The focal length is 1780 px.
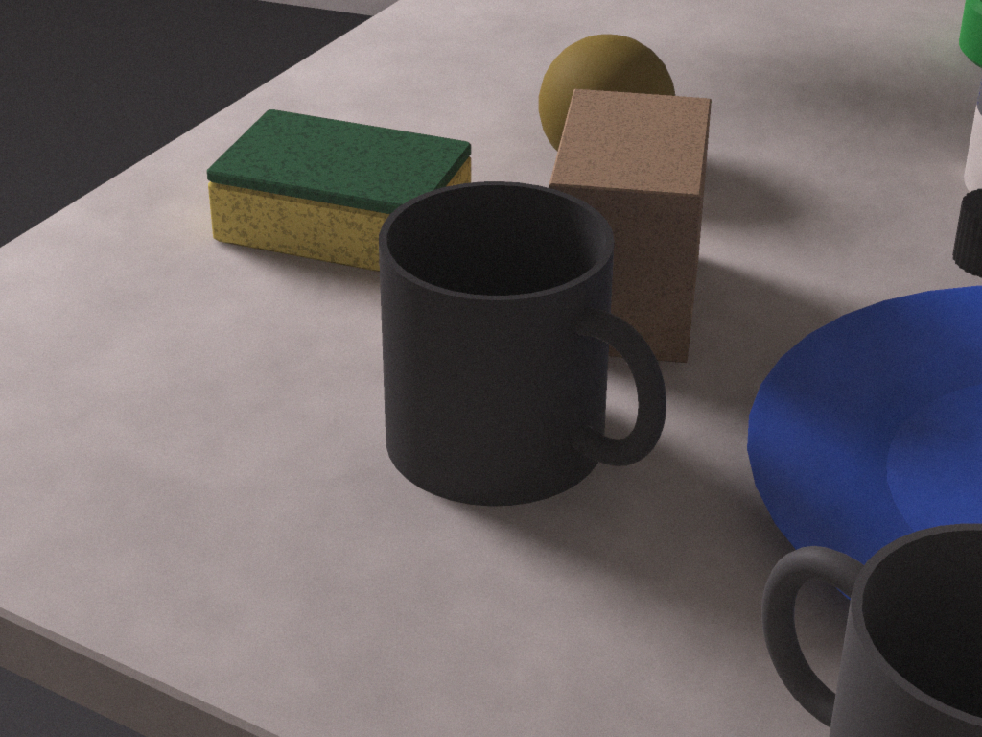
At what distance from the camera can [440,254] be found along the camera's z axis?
27.12 inches

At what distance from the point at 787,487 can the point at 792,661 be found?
0.369 feet

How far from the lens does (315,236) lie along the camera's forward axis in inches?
31.43

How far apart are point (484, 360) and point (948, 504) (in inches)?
7.17

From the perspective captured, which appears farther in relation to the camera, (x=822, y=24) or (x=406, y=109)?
(x=822, y=24)

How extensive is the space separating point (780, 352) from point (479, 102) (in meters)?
0.269

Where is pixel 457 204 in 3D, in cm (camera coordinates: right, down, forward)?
(-1.3, -6.2, 68.0)

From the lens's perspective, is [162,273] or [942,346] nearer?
[942,346]

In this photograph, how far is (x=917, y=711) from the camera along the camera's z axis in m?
0.456

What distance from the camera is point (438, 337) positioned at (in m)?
0.626

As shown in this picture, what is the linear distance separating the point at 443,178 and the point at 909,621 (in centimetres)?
34.5

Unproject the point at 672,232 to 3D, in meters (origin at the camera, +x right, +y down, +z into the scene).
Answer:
(0.072, -0.054, 0.706)

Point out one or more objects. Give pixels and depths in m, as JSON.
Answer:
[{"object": "box", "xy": [642, 202], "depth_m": 0.700}]

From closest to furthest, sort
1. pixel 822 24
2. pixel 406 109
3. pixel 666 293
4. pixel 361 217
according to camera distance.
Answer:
1. pixel 666 293
2. pixel 361 217
3. pixel 406 109
4. pixel 822 24

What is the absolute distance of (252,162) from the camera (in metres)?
0.806

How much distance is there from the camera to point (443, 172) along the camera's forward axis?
31.46 inches

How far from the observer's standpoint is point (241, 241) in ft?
2.671

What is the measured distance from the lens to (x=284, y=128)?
834 millimetres
